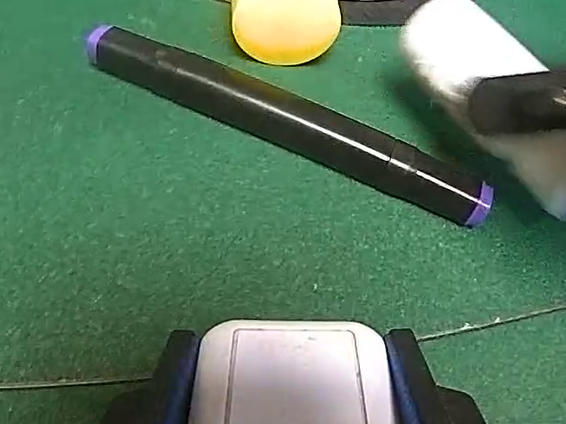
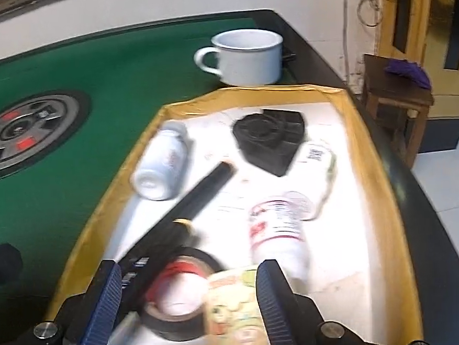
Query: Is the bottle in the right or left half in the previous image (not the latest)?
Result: Right.
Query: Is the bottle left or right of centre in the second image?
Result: Left.
